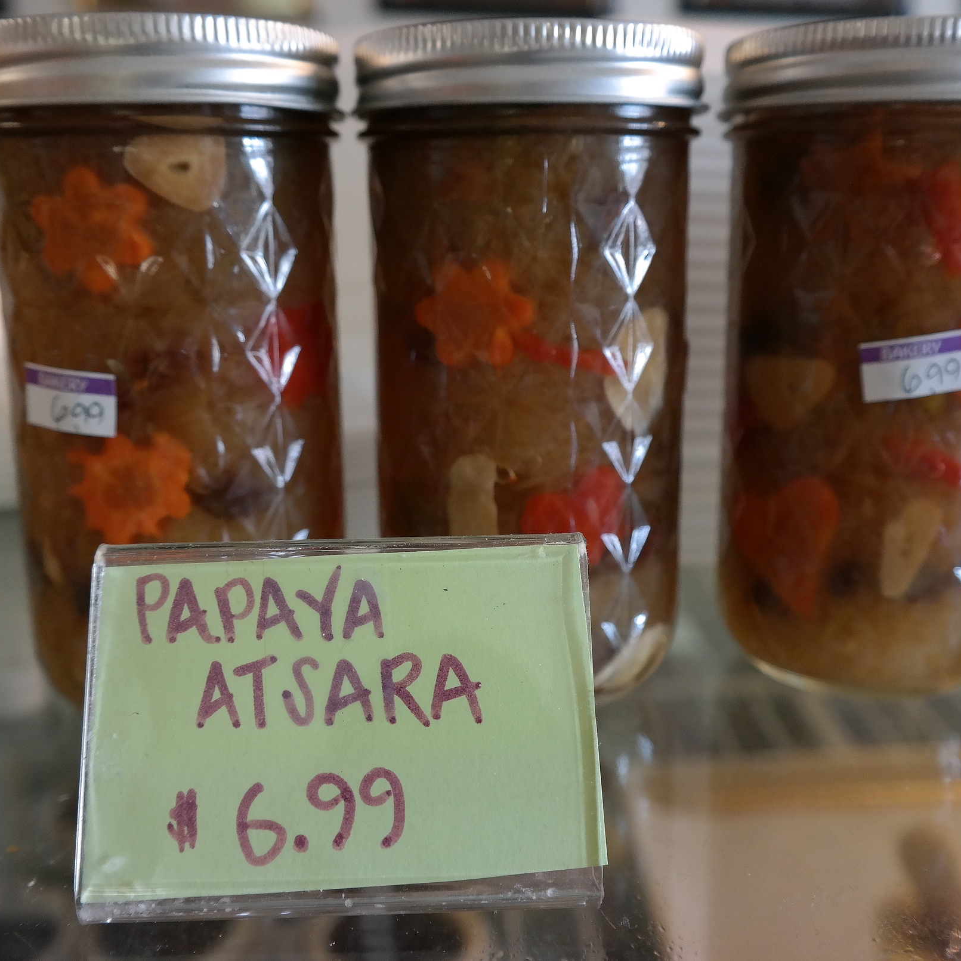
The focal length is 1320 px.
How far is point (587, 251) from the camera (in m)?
0.262
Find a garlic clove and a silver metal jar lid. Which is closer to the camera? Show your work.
Garlic clove: pixel (649, 377), depth ≈ 27.6 cm
Silver metal jar lid: pixel (148, 62), depth ≈ 24.1 cm
Compare the depths: 24.1 < 27.6
Closer to the camera: silver metal jar lid
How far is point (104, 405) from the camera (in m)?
0.260
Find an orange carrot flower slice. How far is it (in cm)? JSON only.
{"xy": [92, 229], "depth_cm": 25.3}
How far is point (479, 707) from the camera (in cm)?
22.2
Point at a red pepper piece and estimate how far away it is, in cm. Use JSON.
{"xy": [788, 539], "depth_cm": 29.0}
